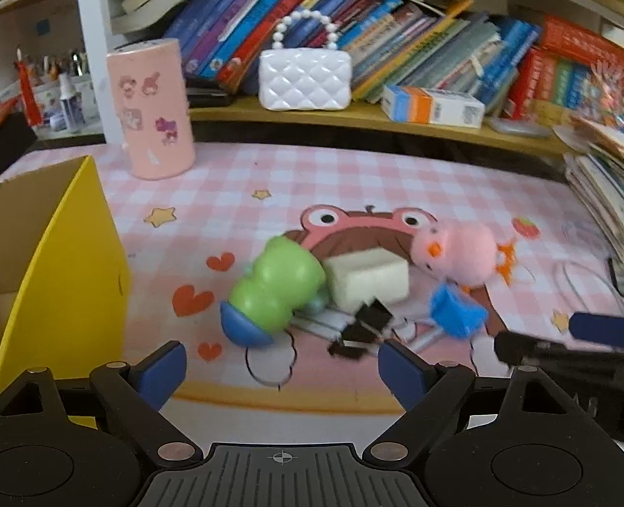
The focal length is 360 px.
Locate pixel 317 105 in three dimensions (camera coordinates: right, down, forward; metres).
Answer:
(0.010, -0.202, 0.467)

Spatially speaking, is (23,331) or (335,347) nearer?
(23,331)

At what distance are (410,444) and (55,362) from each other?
153 millimetres

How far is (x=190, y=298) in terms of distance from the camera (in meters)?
0.273

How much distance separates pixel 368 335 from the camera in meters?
0.225

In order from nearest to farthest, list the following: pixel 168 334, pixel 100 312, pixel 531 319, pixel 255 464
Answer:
pixel 255 464 < pixel 100 312 < pixel 168 334 < pixel 531 319

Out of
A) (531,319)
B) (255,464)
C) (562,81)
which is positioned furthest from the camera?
(562,81)

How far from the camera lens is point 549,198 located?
42.9 cm

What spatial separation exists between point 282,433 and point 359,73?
476mm

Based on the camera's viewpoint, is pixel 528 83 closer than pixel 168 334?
No

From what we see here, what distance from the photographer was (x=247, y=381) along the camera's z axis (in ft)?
0.730

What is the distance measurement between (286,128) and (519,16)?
468mm

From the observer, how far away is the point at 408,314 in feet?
0.890

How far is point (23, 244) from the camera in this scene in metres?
0.228

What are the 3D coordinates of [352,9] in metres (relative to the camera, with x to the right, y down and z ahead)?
(0.063, -0.342, 0.426)

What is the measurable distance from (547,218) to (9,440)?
0.503 metres

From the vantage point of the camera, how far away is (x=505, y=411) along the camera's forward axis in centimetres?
6.9

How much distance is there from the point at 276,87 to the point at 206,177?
15.6 centimetres

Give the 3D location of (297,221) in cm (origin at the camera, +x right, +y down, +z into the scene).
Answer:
(-1.4, -3.1, 35.2)

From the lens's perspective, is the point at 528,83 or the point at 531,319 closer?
the point at 531,319

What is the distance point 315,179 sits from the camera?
16.29 inches

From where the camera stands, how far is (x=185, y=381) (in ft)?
0.716

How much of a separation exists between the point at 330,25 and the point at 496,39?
0.843 feet
